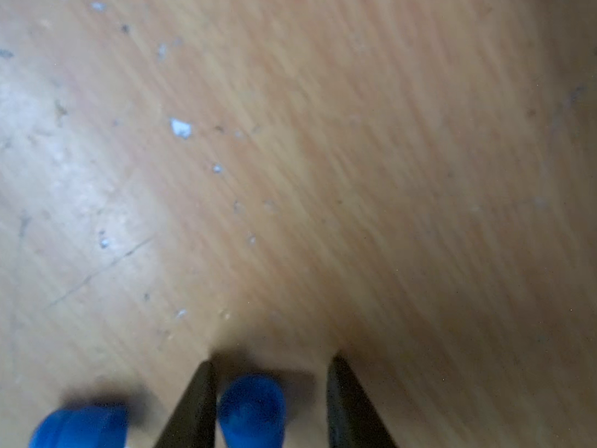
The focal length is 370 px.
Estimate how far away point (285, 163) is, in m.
0.079
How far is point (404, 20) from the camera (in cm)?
7.0
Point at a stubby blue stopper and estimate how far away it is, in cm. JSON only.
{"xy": [253, 398], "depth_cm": 8.7}
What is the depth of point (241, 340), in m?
0.092
